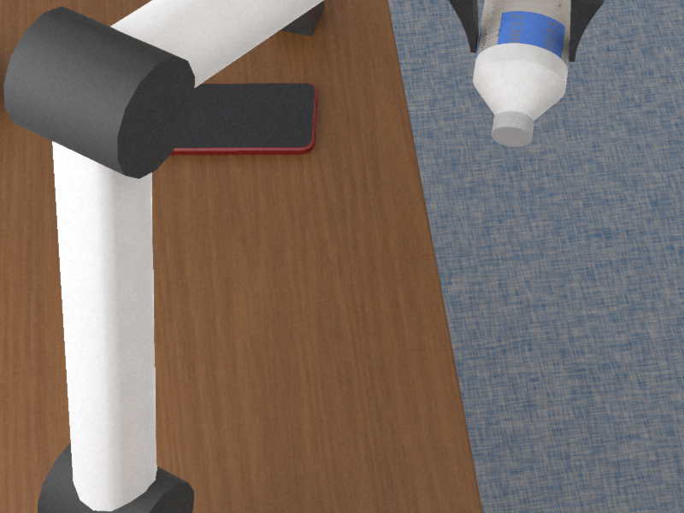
distance the phone at (250, 120) to point (573, 85) ... 1.13 metres
closer: the bottle at (521, 63) or point (132, 392) ... point (132, 392)
camera range to the phone at (250, 120) ... 1.55 metres
range to point (324, 289) ... 1.45 metres
point (536, 79) distance from lens ... 1.42 metres
lens-to-point (573, 85) distance ... 2.61 metres
